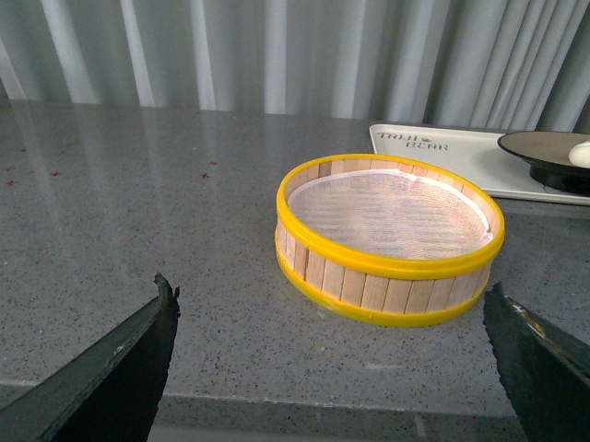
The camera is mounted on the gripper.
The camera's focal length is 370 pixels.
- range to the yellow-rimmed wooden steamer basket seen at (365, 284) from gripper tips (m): 0.189
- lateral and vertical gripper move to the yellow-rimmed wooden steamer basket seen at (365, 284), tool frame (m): right: 0.046 / down: 0.111
